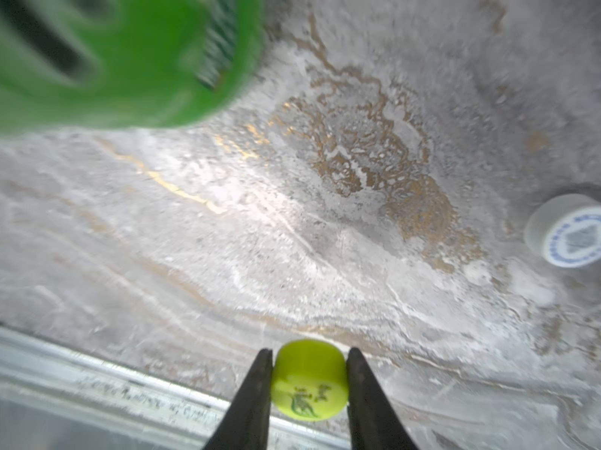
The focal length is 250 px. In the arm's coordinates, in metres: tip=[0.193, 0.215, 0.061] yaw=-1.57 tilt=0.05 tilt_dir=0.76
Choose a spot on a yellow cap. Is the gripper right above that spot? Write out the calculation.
Yellow cap: pixel (310, 380)
Where the gripper would land: (313, 364)
Error right in the picture ≈ -0.001 m
Error up in the picture ≈ 0.008 m, ignoring height (the point only appears below the landing spot because of the viewpoint)
Picture right, in the arm's axes = (cos(yaw), sin(yaw)) = (cos(-1.57), sin(-1.57)) = (0.001, -1.000)
Picture up, in the arm's axes = (-sin(yaw), cos(yaw)) = (1.000, 0.001)
Move = error right × picture right + error up × picture up = -0.001 × (0.001, -1.000) + 0.008 × (1.000, 0.001) = (0.008, 0.001) m
New position = tip + move = (0.193, 0.215) + (0.008, 0.001) = (0.201, 0.216) m
Length of the move = √(0.008² + 0.001²) = 0.008 m
Lined up (within 0.02 m)? 0.008 < 0.02, so yes
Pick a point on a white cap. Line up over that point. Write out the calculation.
White cap: pixel (575, 230)
Where the gripper would land: (313, 364)
Error right in the picture ≈ 0.112 m
Error up in the picture ≈ 0.038 m
Picture right, in the arm's axes = (cos(yaw), sin(yaw)) = (cos(-1.57), sin(-1.57)) = (0.001, -1.000)
Picture up, in the arm's axes = (-sin(yaw), cos(yaw)) = (1.000, 0.001)
Move = error right × picture right + error up × picture up = 0.112 × (0.001, -1.000) + 0.038 × (1.000, 0.001) = (0.038, -0.112) m
New position = tip + move = (0.193, 0.215) + (0.038, -0.112) = (0.231, 0.103) m
Length of the move = √(0.038² + (-0.112)²) = 0.118 m
Lined up before moving (within 0.02 m)? 0.118 ≥ 0.02, so no
